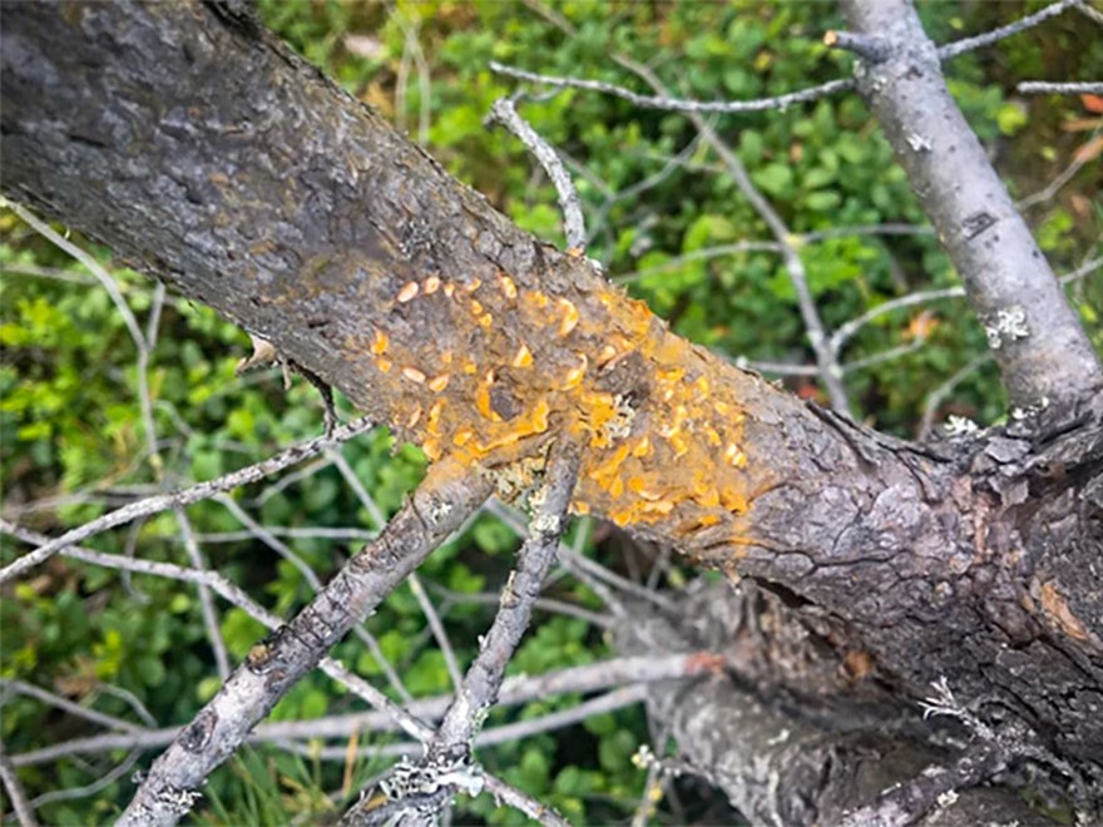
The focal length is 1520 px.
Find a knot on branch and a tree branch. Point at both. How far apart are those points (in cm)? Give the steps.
Knot on branch: pixel (859, 45), depth: about 51.3 cm
Tree branch: pixel (678, 103), depth: about 53.0 cm
Gap in the image plane: about 6.2 cm
Depth gap = 53.0 - 51.3 = 1.7 cm
Total distance = sqrt(gap in the image plane^2 + depth gap^2) = sqrt(6.2^2 + 1.7^2) = 6.4 cm
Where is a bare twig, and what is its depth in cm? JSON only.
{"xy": [381, 717], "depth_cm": 66.3}
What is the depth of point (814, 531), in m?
0.460
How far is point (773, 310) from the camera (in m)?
0.749
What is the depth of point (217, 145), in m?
0.352
